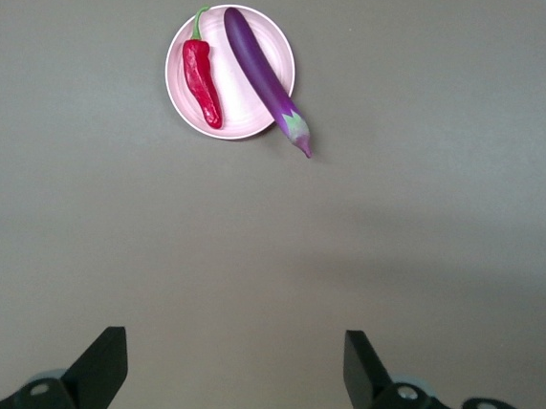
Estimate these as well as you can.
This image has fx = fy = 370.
How long is the purple eggplant at x=249, y=53, in inches? Answer in JSON.
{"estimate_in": 9.8}
Let's figure out how wide the purple eggplant at x=249, y=53 is. I need it in inches. Answer in JSON.
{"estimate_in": 1.4}
